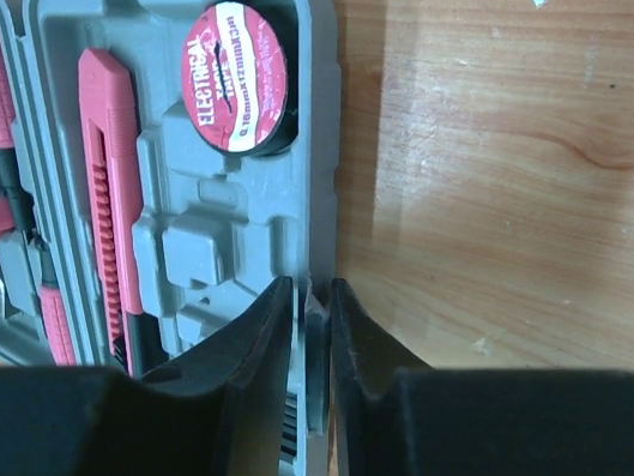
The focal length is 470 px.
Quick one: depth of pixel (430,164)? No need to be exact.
0.13 m.
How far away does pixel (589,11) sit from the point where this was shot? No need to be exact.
0.10 m.
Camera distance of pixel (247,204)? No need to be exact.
0.16 m.
